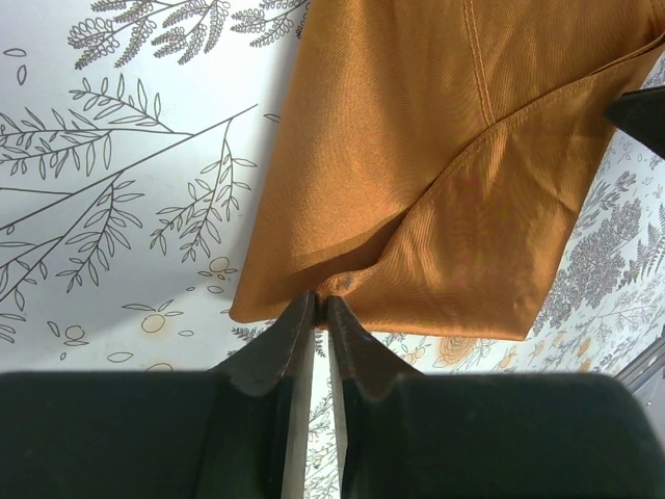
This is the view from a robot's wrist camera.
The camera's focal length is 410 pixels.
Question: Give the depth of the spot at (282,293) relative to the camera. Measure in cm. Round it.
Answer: Roughly 16 centimeters from the viewpoint.

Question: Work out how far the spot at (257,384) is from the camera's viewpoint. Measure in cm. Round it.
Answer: Roughly 7 centimeters.

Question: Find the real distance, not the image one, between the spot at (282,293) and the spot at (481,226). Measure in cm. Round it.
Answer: Around 13 centimeters, point to point.

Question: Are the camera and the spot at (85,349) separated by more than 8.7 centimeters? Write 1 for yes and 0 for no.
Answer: 1

